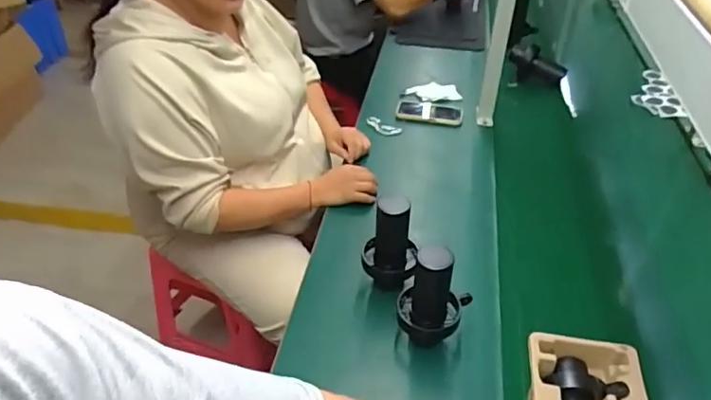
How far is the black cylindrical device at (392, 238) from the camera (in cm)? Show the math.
Edge pixels: (404, 197), (381, 290)
Actual size ≈ 16.4 cm
Size in pixels = √((404 − 381)² + (290 − 197)²) = 96 px
Focal length ≈ 540 px
Depth = focal length × actual size / size in pixels = 540 × 16.4 / 96 = 92.2 cm
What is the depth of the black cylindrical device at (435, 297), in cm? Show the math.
Edge pixels: (429, 244), (429, 347)
Actual size ≈ 16.0 cm
Size in pixels = 347 − 244 = 103 px
Depth = focal length × actual size / size in pixels = 540 × 16.0 / 103 = 83.9 cm
